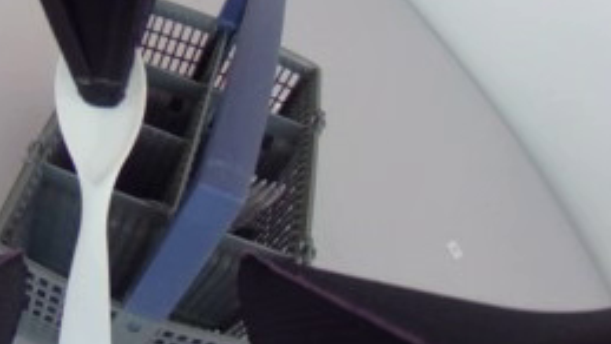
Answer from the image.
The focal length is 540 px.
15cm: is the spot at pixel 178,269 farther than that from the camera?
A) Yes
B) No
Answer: A
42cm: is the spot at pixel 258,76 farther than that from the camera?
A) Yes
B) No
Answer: B
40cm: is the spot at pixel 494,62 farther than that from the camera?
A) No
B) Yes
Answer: B
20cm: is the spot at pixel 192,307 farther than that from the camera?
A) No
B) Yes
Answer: B
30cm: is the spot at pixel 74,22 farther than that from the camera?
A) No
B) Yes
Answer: A
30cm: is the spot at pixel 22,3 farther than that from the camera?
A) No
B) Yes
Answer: B
